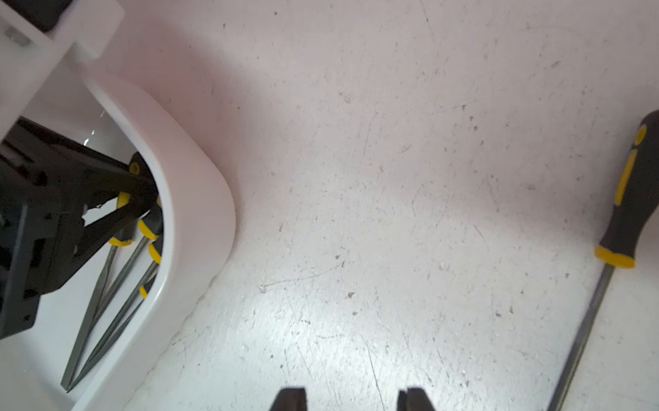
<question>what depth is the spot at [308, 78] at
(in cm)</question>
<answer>22.0</answer>
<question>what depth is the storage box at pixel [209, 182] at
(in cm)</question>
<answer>21.3</answer>
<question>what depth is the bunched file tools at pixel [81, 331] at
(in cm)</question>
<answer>29.5</answer>
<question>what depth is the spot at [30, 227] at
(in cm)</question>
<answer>16.5</answer>
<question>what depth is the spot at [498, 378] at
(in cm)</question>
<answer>18.3</answer>
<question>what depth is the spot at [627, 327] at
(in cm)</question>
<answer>16.1</answer>
